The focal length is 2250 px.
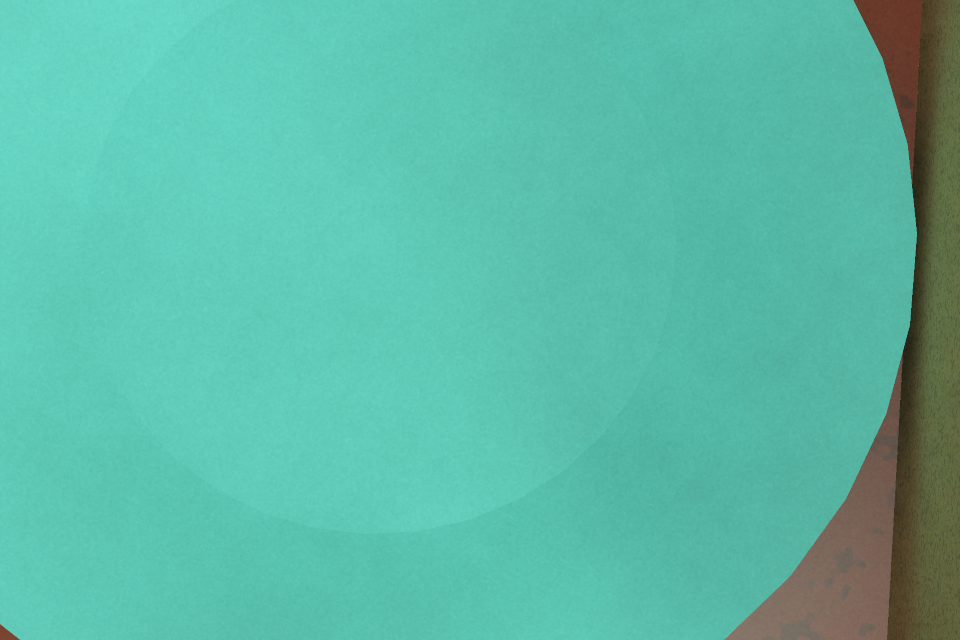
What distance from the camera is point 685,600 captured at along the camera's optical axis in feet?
1.29

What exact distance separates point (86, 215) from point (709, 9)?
124 millimetres

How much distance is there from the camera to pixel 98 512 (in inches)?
15.91

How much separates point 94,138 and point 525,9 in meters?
0.09

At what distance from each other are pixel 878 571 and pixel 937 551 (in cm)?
4.3

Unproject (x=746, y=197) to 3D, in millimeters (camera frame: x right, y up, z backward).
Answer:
(50, 23, -421)

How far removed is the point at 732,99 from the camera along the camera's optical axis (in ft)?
1.39

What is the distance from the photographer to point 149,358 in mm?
418

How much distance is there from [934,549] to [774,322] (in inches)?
2.30

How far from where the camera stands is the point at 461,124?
16.92 inches

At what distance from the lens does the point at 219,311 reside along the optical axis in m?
0.42

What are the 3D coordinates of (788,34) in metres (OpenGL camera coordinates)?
(0.058, 0.054, -0.422)

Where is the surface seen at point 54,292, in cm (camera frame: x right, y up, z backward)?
(-7.9, 0.5, -41.9)

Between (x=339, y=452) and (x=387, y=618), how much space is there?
0.109 feet

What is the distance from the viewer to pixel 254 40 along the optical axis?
0.43 metres

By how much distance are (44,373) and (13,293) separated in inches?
0.64

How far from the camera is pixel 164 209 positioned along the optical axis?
1.395 ft

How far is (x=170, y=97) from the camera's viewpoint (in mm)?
431
